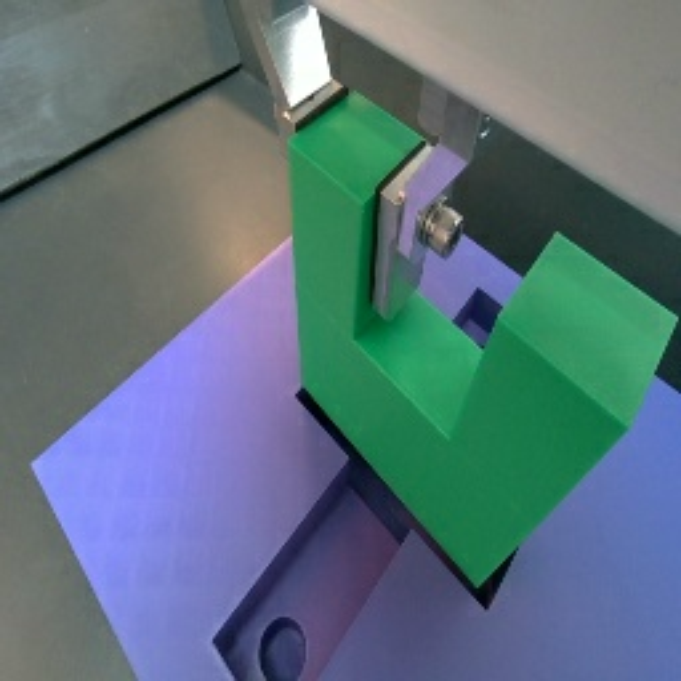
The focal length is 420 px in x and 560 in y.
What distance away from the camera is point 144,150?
1.223ft

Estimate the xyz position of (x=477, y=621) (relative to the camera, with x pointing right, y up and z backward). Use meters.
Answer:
(0.054, -0.078, -0.153)

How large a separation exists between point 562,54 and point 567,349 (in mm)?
49

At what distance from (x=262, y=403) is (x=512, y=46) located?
0.506 ft

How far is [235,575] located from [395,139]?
13.0 cm

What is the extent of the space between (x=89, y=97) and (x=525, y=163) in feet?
1.211

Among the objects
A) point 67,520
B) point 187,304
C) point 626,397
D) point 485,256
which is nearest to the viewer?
point 626,397

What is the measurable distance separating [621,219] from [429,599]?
0.745 ft

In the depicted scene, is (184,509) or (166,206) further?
(166,206)

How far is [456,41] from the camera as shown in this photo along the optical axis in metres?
0.070

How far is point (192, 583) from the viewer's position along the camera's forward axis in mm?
156

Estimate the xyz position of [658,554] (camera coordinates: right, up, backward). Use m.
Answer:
(0.131, -0.065, -0.165)

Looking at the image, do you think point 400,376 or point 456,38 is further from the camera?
point 400,376

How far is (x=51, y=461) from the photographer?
0.177 metres

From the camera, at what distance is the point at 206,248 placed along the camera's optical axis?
12.45 inches

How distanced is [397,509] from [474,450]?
0.069 meters

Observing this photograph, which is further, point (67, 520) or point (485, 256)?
point (485, 256)

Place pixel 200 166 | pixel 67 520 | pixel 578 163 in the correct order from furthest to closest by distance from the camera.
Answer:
pixel 200 166
pixel 67 520
pixel 578 163

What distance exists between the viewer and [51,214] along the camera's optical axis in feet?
1.084

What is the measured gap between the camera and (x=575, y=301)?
9.8 cm

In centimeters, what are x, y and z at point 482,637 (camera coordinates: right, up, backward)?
(5.5, -8.1, -15.0)

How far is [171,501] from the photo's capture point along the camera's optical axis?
170 mm

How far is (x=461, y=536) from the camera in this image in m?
0.153
